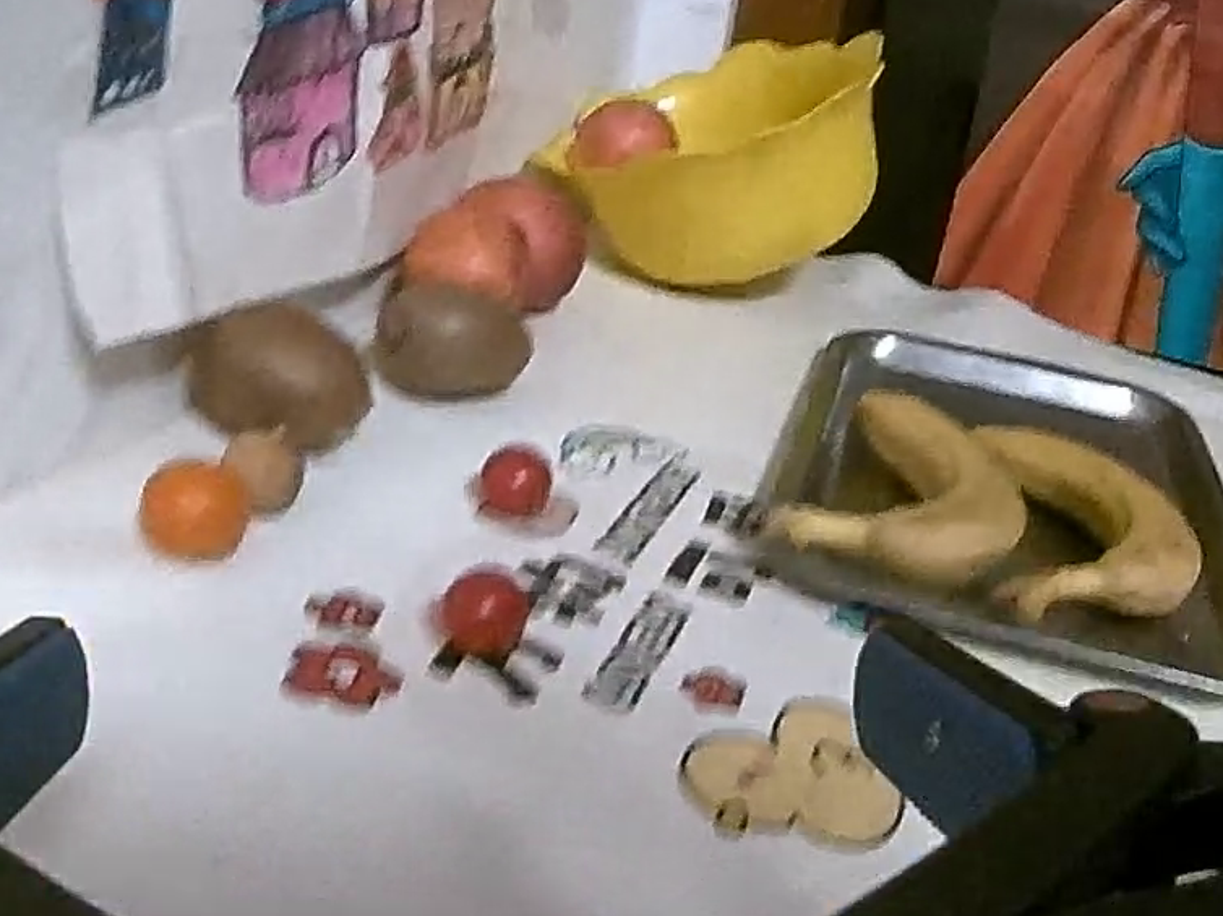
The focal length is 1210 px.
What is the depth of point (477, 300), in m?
0.496
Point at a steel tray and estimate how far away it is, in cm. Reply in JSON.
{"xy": [1222, 644], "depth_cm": 36.3}
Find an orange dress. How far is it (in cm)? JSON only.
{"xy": [1204, 59], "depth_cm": 94.4}
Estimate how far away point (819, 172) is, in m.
0.636
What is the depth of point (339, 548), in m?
0.373
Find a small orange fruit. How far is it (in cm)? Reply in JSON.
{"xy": [195, 513], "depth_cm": 34.4}
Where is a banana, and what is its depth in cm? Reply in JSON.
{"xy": [1150, 556], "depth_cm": 37.7}
